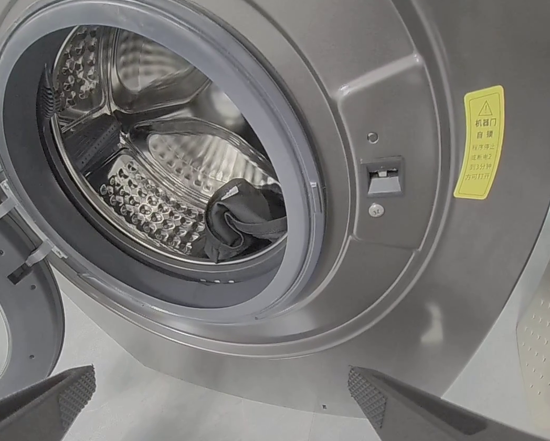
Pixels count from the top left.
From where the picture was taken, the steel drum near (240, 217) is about 0.305 m away.
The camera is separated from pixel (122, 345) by 0.488 m.
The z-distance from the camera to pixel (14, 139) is 0.187 m.
